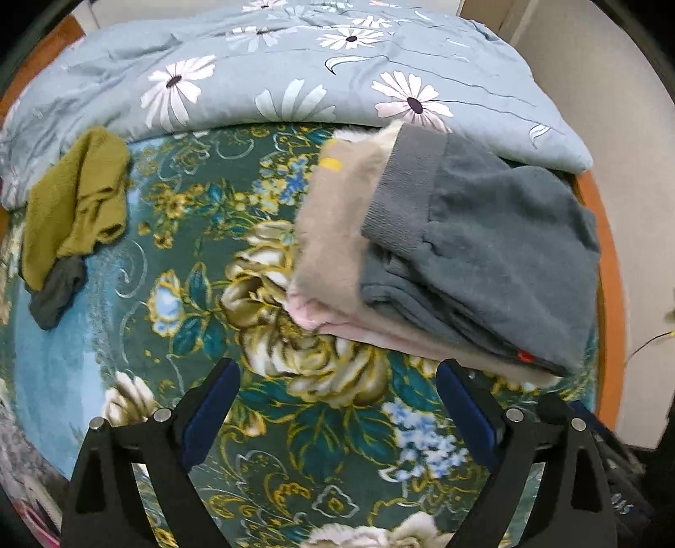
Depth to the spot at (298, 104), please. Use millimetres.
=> 312 mm
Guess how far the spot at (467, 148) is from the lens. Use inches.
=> 6.9 in
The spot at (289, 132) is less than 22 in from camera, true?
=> yes
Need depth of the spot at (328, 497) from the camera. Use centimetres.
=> 23.3 cm
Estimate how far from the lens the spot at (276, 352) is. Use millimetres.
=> 276 mm
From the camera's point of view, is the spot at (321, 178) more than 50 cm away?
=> no
